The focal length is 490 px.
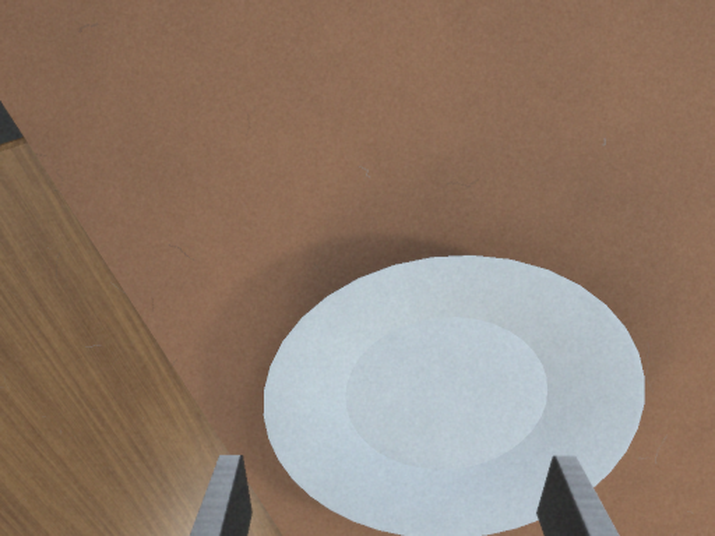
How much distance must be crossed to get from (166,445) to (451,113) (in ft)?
0.75

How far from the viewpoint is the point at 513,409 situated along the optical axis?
0.800ft

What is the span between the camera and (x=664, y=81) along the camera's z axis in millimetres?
175

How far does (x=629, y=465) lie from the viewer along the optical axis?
0.27m

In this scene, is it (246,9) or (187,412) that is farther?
(187,412)

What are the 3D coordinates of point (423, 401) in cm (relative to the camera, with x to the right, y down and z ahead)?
(3.3, 6.6, 24.3)

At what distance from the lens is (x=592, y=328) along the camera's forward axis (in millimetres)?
206

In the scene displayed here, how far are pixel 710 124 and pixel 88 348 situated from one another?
0.29m

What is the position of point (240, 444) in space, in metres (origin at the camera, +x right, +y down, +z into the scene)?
(-0.064, 0.097, 0.268)

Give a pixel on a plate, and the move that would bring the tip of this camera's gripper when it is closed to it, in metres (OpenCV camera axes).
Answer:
(451,394), offset (0.036, 0.006, 0.115)

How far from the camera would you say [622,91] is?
6.95 inches

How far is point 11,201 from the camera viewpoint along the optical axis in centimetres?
20.7

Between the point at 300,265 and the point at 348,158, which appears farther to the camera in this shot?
the point at 300,265

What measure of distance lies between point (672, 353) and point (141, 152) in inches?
9.88

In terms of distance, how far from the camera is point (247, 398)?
0.826 ft

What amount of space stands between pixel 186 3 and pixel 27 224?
0.12 meters

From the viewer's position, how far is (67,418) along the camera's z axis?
0.27 m

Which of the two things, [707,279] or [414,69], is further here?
[707,279]
